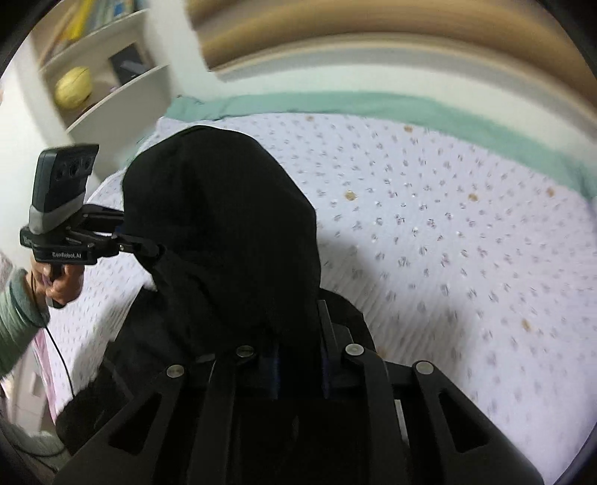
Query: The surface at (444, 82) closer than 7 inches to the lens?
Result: No.
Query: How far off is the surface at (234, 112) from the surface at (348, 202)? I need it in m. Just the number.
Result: 0.555
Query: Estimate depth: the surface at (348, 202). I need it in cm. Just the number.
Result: 34.4
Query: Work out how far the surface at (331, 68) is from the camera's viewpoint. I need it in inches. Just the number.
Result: 18.4
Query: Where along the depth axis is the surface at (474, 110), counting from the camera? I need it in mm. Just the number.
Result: 340
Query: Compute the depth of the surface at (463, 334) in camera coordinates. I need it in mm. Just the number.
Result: 206
